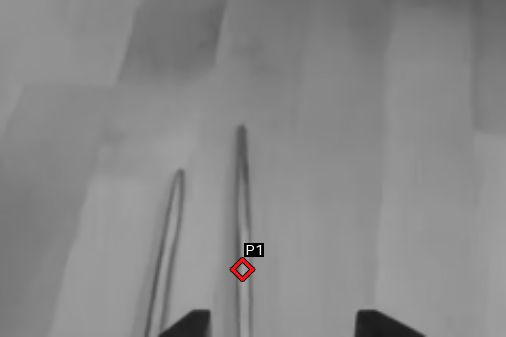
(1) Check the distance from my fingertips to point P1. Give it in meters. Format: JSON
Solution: {"value_m": 0.117}
